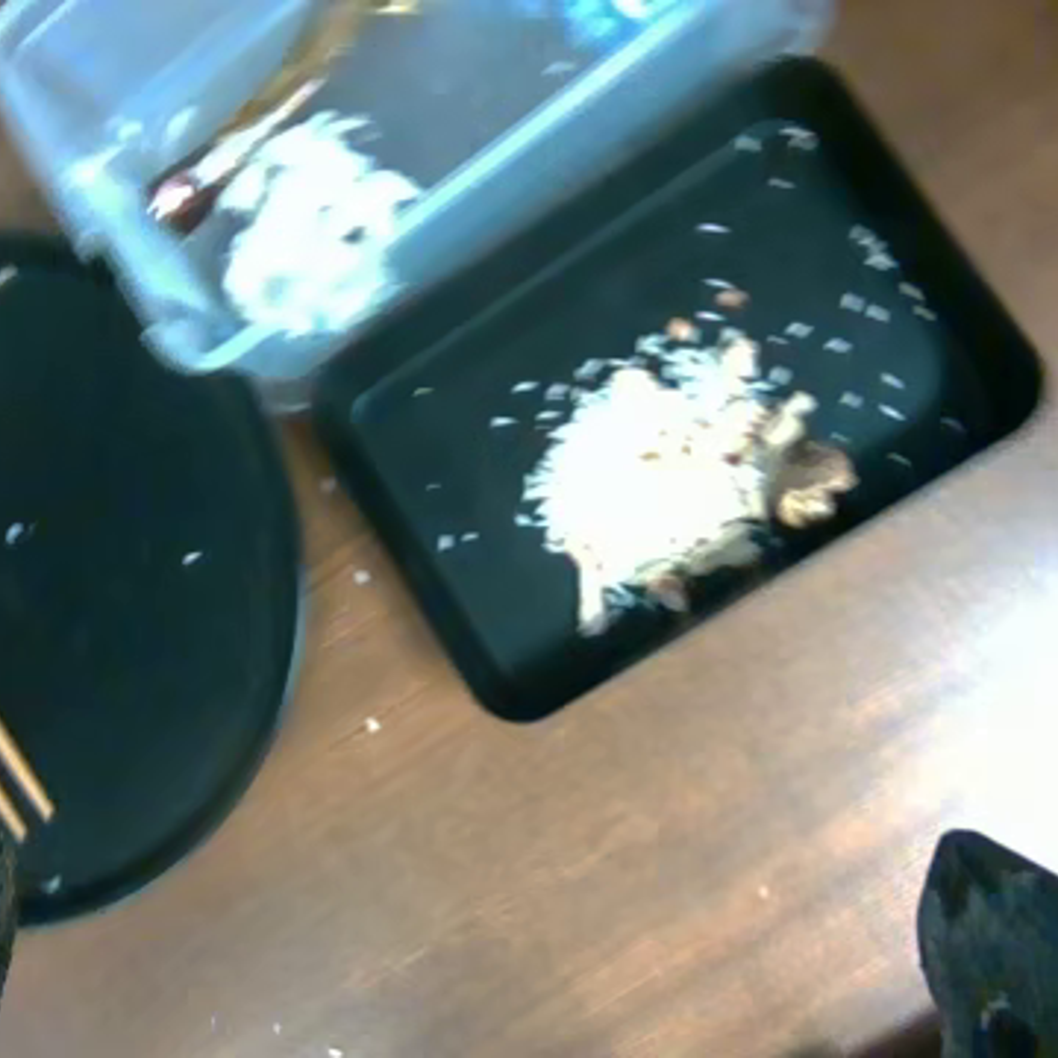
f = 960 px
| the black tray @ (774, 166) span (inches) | 10.9 |
